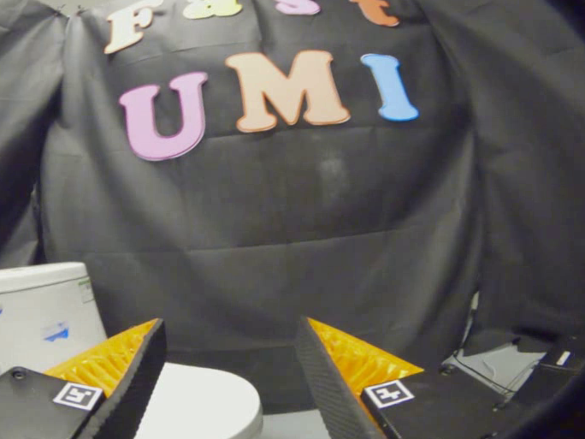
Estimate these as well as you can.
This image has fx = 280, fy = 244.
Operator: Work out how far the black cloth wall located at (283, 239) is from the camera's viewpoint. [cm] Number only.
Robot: 79.7
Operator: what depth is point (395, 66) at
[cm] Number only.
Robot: 82.6
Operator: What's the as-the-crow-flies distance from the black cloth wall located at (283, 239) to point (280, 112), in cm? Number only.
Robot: 41.8
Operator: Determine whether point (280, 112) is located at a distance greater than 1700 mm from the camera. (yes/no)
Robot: no
